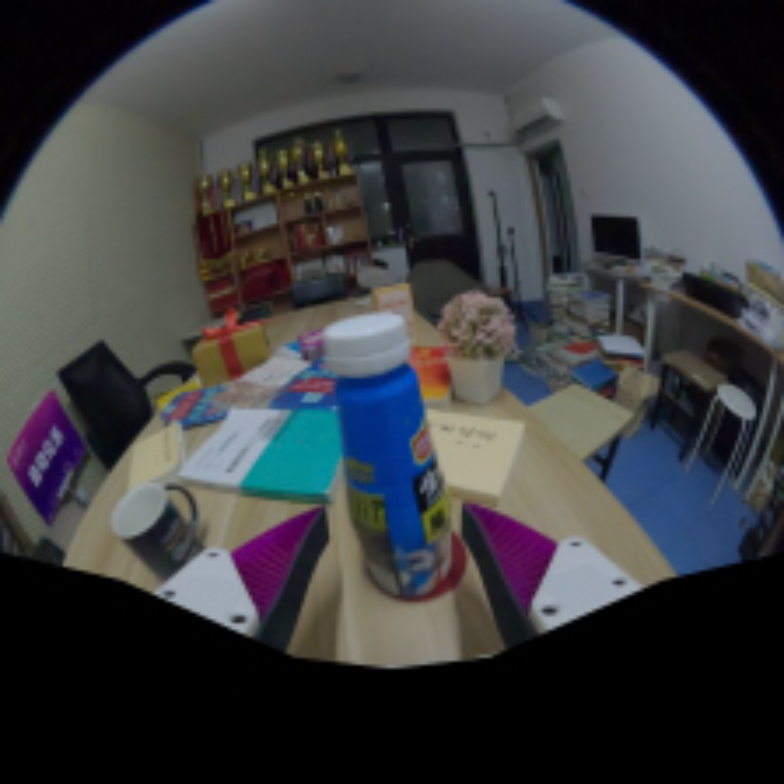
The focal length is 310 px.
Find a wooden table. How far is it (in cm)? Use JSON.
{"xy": [526, 449], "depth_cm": 35.2}
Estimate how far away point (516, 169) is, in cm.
267.0
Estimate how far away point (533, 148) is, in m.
2.232
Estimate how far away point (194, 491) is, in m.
0.354
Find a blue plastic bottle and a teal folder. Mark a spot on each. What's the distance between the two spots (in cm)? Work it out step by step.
Blue plastic bottle: pixel (393, 463), depth ≈ 15.3 cm
Teal folder: pixel (309, 449), depth ≈ 39.5 cm
Offset in the image plane ≈ 12.0 cm
Depth offset = 39.5 − 15.3 = 24.2 cm
Distance = √(offset in the image plane² + depth offset²) = √(12.0² + 24.2²) = 27.0 cm
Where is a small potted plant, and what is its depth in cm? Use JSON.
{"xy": [477, 344], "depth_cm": 39.7}
